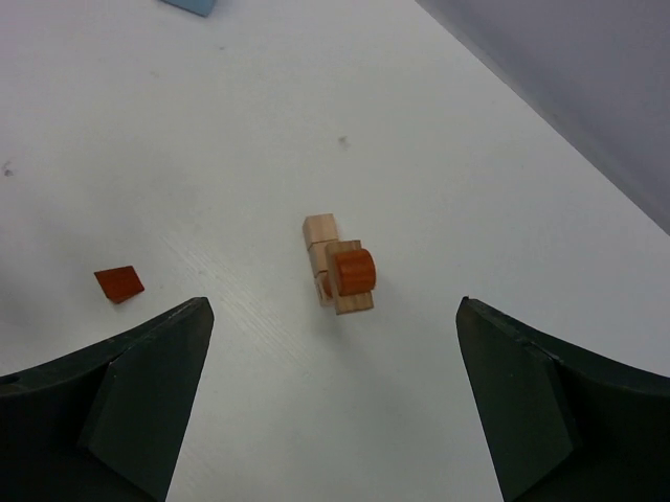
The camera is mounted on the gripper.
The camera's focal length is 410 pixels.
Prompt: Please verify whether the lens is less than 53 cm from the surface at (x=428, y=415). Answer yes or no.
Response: yes

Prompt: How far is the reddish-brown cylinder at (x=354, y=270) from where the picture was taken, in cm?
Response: 32.5 cm, roughly.

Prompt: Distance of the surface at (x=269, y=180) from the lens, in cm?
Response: Close to 46.3 cm.

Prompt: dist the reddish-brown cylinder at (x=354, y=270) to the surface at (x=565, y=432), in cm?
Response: Roughly 25.0 cm.

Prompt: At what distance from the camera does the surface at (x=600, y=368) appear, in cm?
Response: Roughly 8.0 cm.

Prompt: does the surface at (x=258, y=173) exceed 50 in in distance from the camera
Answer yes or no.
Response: no

